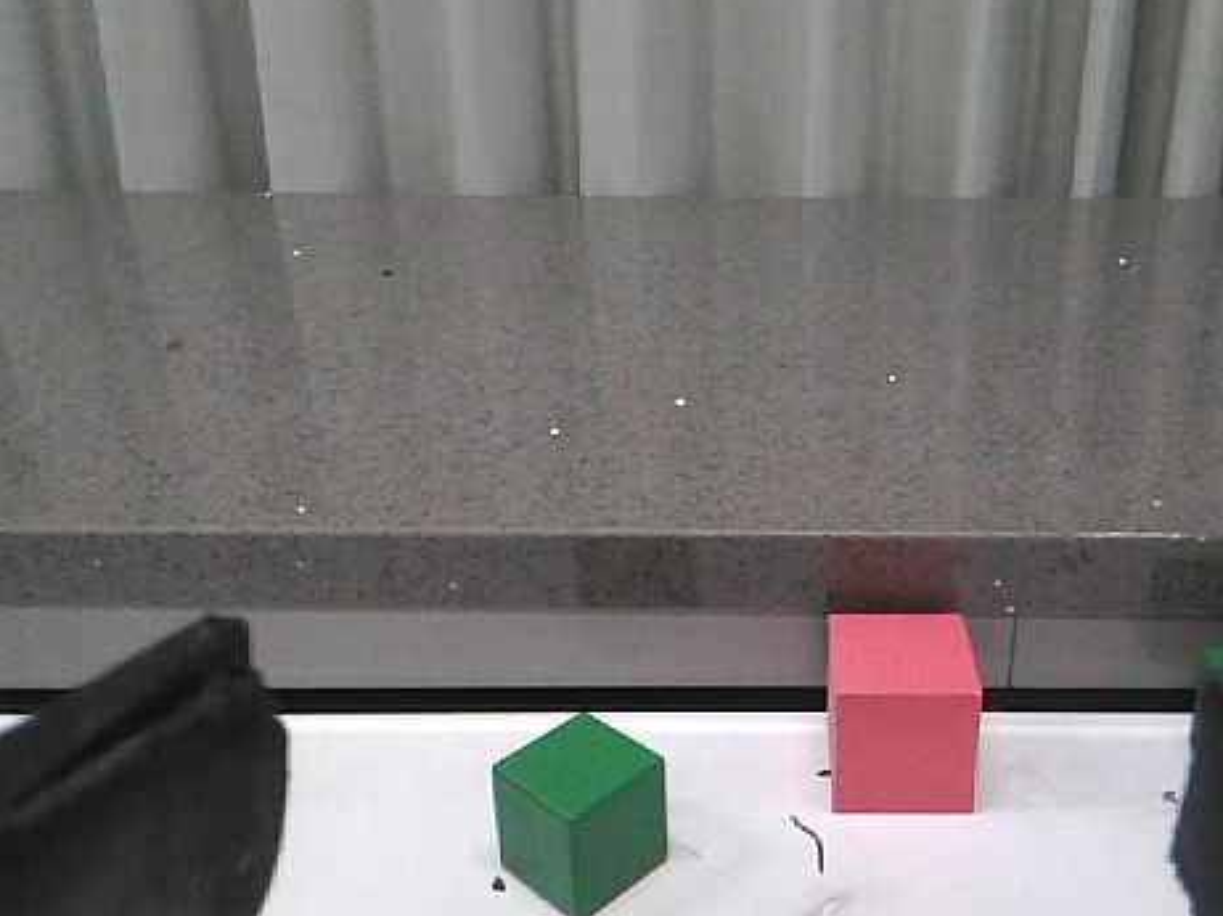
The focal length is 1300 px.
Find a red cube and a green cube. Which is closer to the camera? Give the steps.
Red cube: pixel (904, 668), depth ≈ 52.9 cm
Green cube: pixel (581, 792), depth ≈ 47.7 cm
Comparison: 47.7 < 52.9
Closer to the camera: green cube
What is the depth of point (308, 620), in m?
0.59
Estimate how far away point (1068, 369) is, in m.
0.75
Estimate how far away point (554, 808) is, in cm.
47.0
